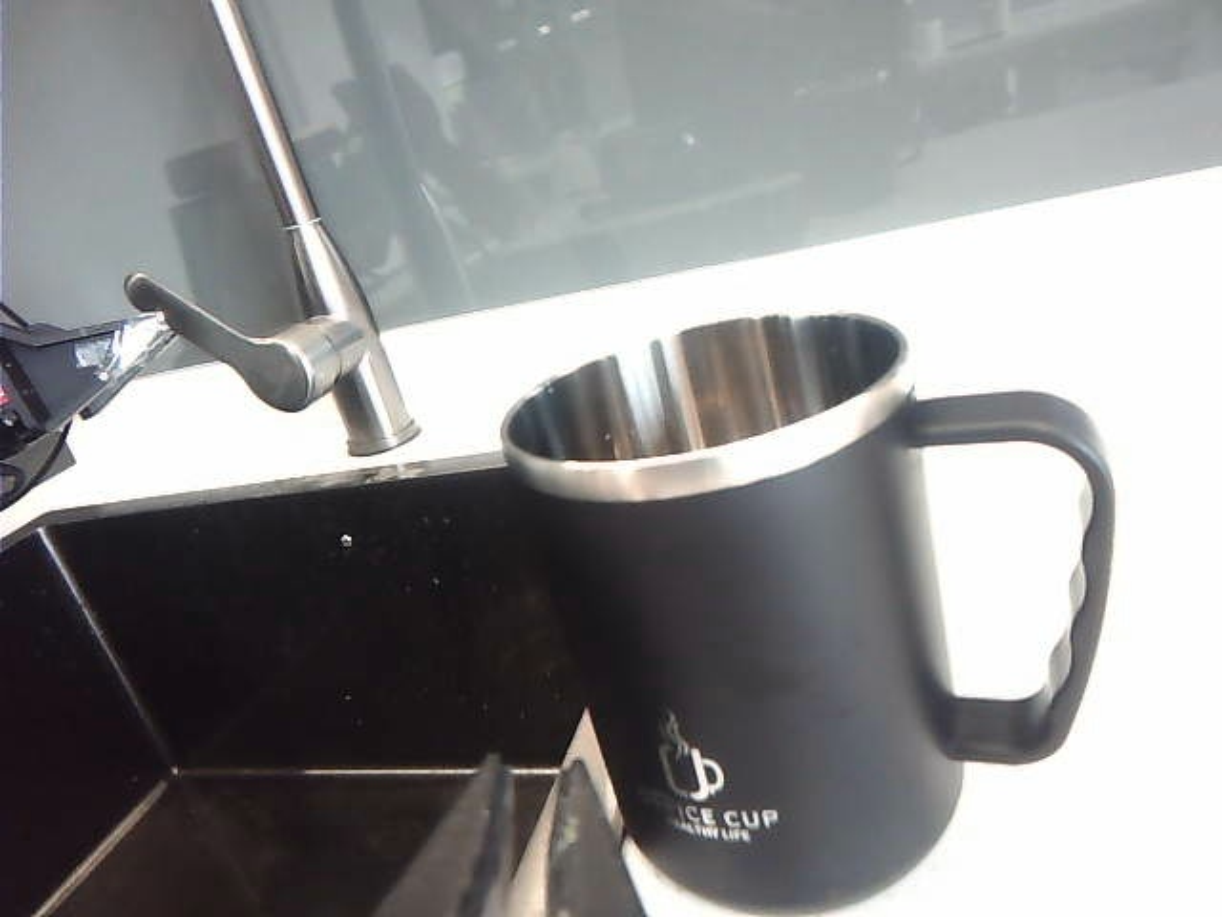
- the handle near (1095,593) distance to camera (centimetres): 15
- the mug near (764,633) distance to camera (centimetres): 15
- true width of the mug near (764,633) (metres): 0.10
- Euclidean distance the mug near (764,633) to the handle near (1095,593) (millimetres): 58
